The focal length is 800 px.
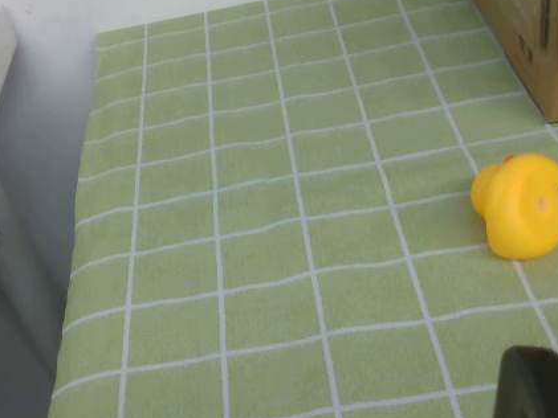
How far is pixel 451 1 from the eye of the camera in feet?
1.830

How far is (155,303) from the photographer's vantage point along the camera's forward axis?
394 mm

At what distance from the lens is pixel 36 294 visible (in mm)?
710

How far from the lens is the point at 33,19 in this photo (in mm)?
608

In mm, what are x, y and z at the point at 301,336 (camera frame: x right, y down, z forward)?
(10, 58, 365)

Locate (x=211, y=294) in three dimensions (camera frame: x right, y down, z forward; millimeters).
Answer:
(-33, 42, 393)

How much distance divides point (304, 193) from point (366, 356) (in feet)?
0.376

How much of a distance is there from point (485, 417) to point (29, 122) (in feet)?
1.577

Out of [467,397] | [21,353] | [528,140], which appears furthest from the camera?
[21,353]

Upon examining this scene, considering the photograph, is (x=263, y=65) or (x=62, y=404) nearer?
(x=62, y=404)

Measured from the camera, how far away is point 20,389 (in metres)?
0.784

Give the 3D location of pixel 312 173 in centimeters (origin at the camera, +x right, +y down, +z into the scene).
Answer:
(1.9, -2.0, 44.8)

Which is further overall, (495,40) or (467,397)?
(495,40)

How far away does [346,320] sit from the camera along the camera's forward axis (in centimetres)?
36.8

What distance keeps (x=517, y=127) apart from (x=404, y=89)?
75 mm

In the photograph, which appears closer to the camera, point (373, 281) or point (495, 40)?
point (373, 281)

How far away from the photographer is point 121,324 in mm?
387

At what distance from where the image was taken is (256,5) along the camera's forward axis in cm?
60.4

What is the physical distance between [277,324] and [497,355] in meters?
0.097

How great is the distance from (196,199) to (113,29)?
0.228 m

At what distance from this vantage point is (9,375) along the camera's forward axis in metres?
0.769

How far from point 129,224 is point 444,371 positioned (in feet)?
0.630

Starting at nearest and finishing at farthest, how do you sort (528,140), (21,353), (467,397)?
(467,397) < (528,140) < (21,353)
